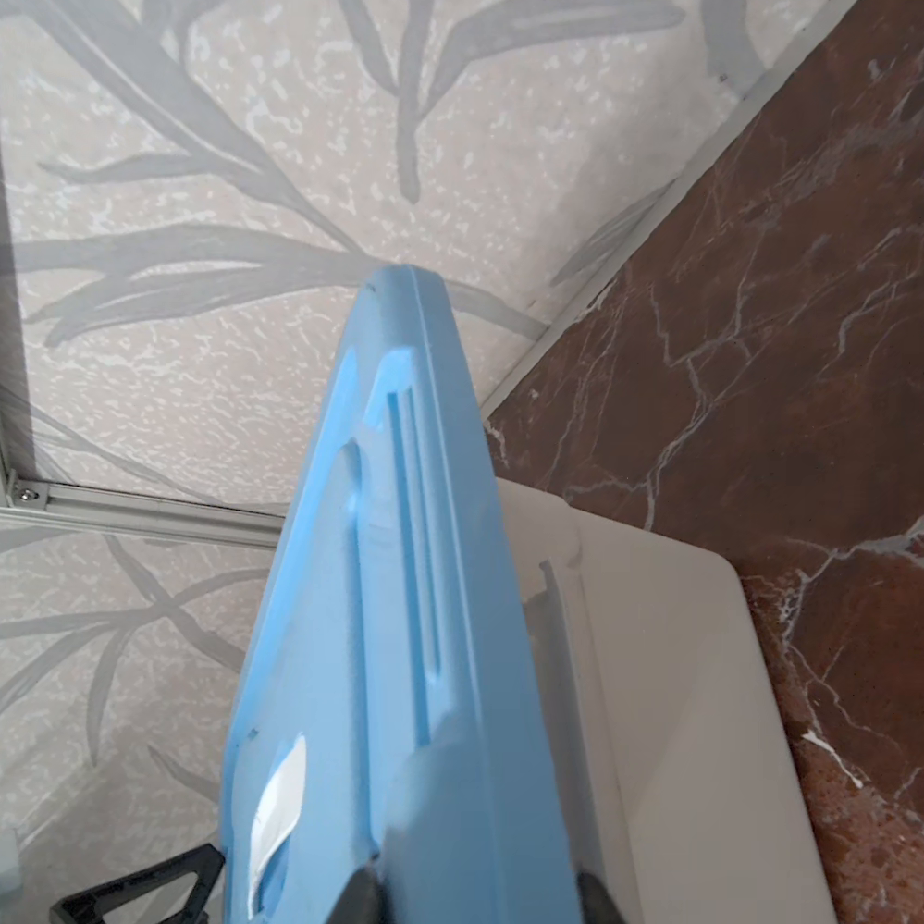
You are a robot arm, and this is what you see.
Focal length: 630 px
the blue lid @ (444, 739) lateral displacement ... 0.2 cm to the left
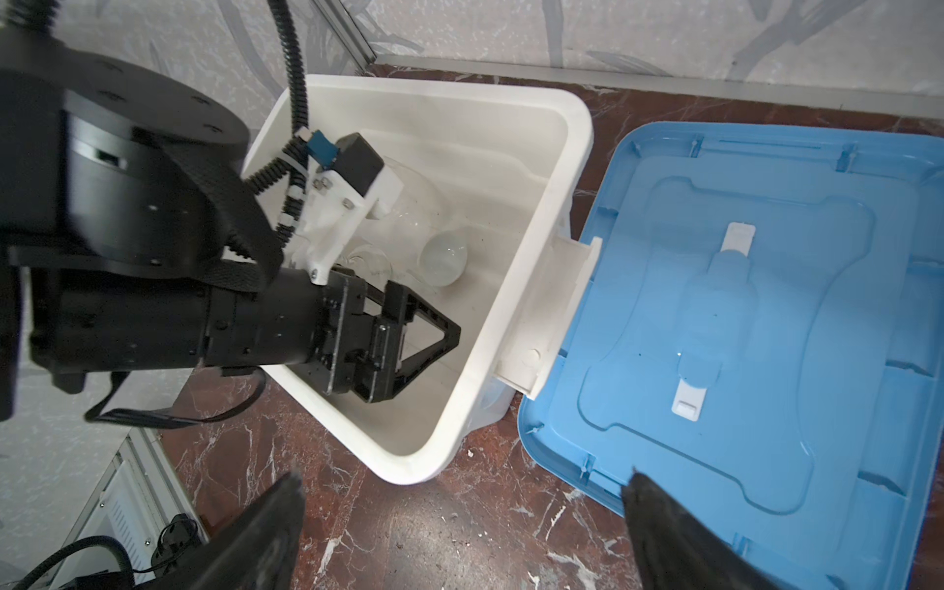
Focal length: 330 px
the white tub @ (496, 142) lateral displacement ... 3.3 cm to the right
